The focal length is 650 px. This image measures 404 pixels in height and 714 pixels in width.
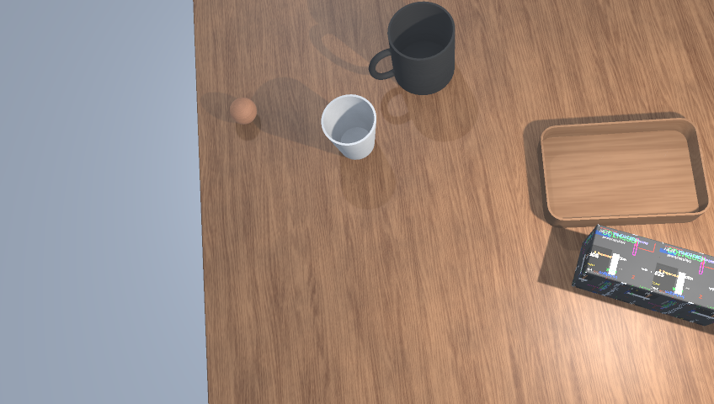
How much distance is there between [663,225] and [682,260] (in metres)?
0.11

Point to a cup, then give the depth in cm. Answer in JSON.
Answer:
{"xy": [350, 125], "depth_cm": 93.8}

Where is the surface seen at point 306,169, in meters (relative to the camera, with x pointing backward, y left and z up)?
(-0.938, 0.073, 0.047)

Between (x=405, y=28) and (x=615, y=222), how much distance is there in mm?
393

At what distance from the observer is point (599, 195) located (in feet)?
2.84

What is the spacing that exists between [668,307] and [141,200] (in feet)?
5.09

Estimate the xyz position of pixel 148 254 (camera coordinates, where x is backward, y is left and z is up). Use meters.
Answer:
(-1.881, 0.607, -0.153)

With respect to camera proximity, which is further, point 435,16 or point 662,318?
point 435,16

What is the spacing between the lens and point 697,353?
0.79 metres

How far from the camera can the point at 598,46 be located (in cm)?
93.5

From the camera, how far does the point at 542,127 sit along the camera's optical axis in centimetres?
90.9

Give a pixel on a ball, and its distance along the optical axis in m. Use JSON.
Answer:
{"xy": [242, 110], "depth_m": 0.939}

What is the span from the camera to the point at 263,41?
101.4 cm

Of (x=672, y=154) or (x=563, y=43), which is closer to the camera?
(x=672, y=154)

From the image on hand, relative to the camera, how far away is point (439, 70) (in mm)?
891

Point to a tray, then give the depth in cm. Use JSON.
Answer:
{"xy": [622, 173], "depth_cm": 87.1}

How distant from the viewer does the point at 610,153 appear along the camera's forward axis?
0.88m

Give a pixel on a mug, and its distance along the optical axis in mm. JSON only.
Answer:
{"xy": [419, 40], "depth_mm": 969}

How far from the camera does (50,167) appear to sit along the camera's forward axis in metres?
2.01

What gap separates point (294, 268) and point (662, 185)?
507 mm

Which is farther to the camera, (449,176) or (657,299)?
(449,176)
